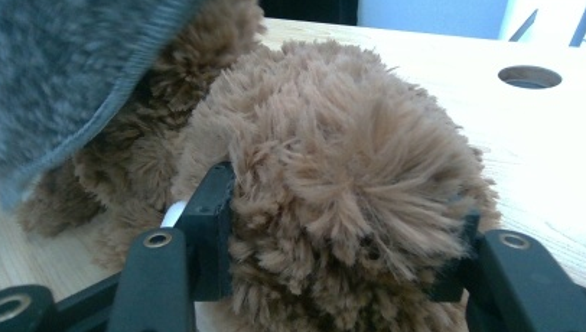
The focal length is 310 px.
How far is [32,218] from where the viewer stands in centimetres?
21.3

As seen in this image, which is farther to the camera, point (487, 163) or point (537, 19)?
point (537, 19)

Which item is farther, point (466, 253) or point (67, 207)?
point (67, 207)

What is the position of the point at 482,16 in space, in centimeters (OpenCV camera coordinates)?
(88.7, -69.9, 146.8)

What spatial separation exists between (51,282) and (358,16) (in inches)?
74.83

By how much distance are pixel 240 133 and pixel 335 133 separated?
2.7 centimetres

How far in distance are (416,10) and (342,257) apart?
183.8 cm

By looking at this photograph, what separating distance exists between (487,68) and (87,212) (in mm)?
390

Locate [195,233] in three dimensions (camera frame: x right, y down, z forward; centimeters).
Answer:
(-2.3, 1.6, 7.2)

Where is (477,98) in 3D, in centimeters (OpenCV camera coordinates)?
(16.7, -6.1, 28.6)

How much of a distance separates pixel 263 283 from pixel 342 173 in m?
0.034

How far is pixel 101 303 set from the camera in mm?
62

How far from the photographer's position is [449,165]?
0.248 ft

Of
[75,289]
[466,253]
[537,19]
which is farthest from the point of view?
[537,19]

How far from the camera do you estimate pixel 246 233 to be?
0.080m

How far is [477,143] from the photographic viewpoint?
0.784 ft

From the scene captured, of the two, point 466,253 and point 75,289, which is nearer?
point 466,253

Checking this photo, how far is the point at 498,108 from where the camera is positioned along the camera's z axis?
0.270 metres

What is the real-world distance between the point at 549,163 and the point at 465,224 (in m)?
0.196

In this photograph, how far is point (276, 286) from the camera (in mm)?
79

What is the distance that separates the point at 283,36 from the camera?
49.0 centimetres

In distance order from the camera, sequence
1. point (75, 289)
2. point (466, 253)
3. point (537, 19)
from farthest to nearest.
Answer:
point (537, 19) > point (75, 289) > point (466, 253)

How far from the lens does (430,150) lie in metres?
0.076
